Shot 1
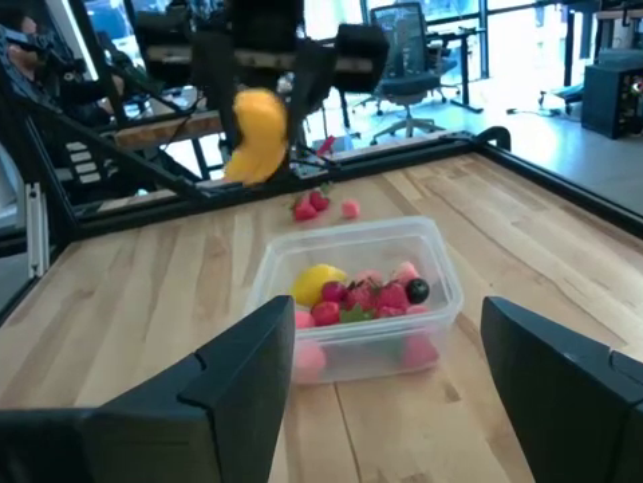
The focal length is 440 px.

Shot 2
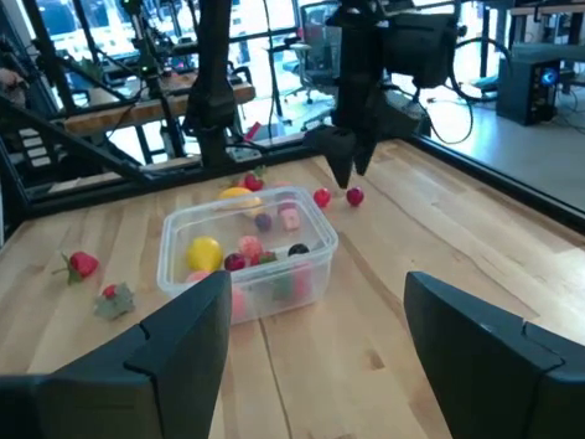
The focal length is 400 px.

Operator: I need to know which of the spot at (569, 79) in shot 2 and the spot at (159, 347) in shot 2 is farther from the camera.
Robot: spot at (569, 79) in shot 2
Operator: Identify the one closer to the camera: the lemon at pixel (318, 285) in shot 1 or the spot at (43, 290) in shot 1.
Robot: lemon at pixel (318, 285) in shot 1
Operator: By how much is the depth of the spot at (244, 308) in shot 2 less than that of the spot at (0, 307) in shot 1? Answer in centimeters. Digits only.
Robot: 21.2
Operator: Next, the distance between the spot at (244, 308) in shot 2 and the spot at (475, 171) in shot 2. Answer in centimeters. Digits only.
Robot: 42.4
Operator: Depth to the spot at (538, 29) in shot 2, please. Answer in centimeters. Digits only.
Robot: 334.5
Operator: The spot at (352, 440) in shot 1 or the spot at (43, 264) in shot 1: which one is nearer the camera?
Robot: spot at (352, 440) in shot 1
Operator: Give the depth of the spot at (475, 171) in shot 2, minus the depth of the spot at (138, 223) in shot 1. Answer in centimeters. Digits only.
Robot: -16.4
